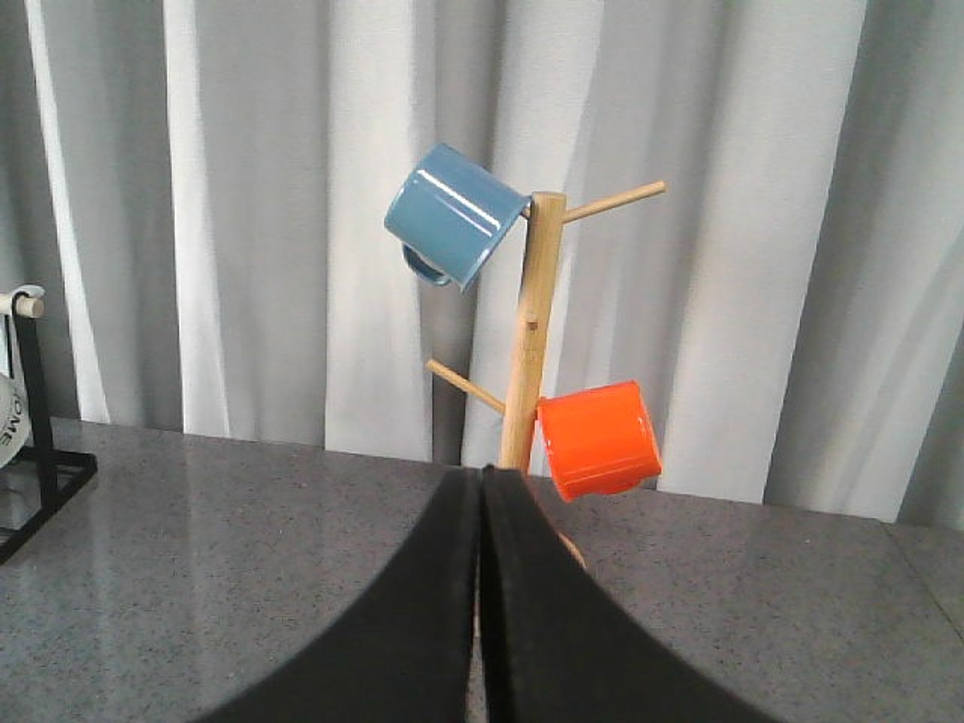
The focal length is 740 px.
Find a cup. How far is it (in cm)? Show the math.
Position in the image: (449, 214)
Endpoints: (400, 188), (492, 249)
Apparent size = √((492 - 400)² + (249 - 188)²) = 110 px
Actual size ≈ 6.8 cm
Depth = focal length · actual size / apparent size = 740 · 6.8 / 110 = 45.7 cm
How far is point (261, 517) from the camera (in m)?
0.601
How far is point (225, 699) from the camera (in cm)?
44.0
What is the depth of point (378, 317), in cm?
66.0
